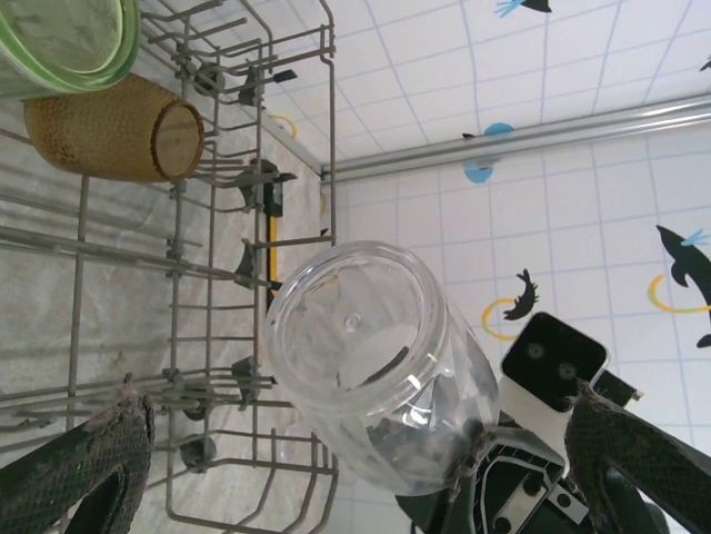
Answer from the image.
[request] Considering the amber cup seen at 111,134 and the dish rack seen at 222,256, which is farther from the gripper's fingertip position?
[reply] the dish rack
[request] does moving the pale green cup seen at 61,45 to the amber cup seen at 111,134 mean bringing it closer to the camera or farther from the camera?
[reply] farther
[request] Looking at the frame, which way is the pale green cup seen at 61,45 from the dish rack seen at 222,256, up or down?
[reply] up
